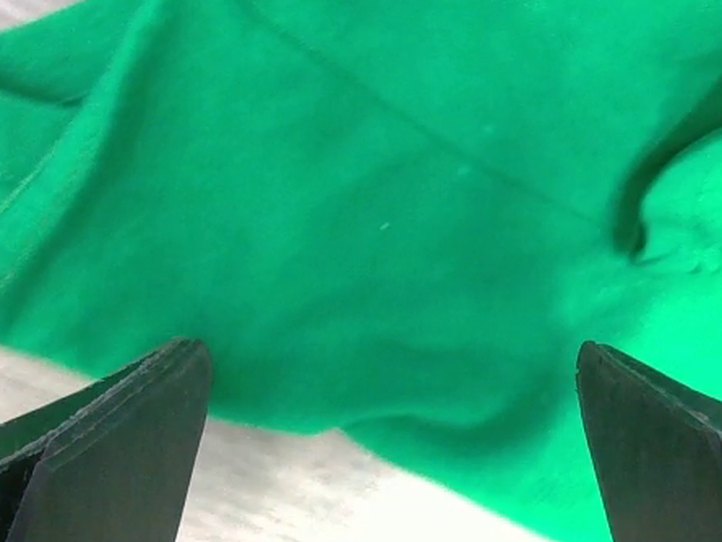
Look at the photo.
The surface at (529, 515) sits 17.4 centimeters from the camera.
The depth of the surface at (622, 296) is 16.4 centimeters.
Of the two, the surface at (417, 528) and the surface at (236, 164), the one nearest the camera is the surface at (236, 164).
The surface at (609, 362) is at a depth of 12.7 centimeters.
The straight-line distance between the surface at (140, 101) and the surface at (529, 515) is 14.5 centimeters.
